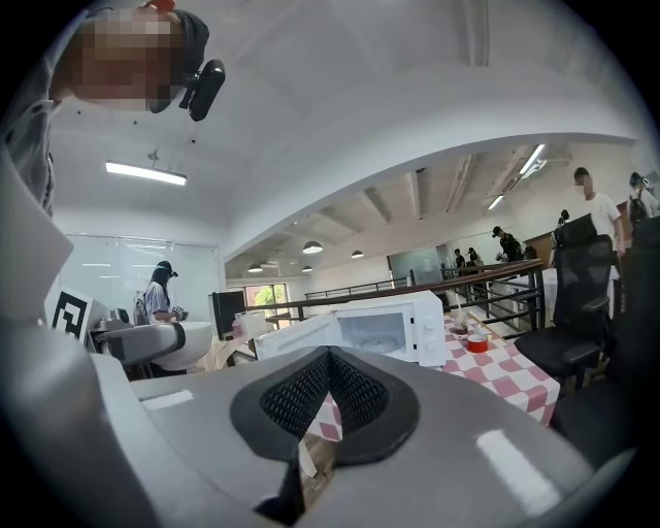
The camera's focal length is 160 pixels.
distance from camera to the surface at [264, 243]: 538.9 cm
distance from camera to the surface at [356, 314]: 63.3 cm
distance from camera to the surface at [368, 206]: 469.8 cm
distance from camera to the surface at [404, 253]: 541.2 cm
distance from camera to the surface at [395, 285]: 545.7 cm
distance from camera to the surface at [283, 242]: 573.3 cm
